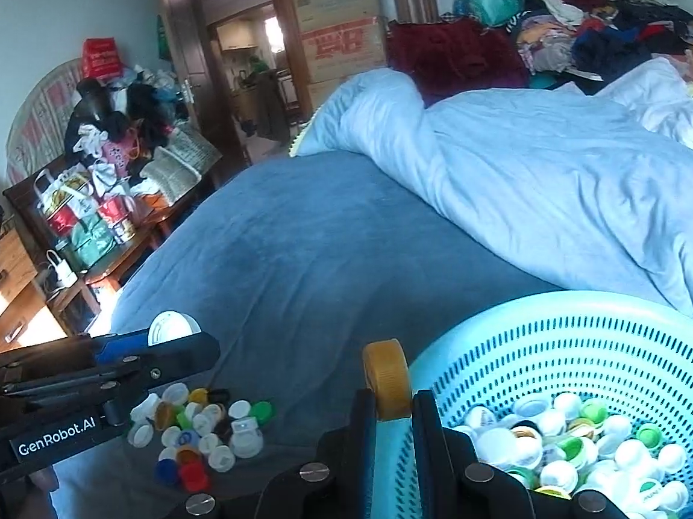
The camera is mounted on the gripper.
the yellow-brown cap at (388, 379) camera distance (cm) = 12.1
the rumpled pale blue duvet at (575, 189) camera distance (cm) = 58.0
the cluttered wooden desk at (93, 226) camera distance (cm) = 119.3
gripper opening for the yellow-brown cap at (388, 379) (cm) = 1.5
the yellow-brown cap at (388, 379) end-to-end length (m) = 0.029
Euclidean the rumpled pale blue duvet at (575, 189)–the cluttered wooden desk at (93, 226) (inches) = 67.4
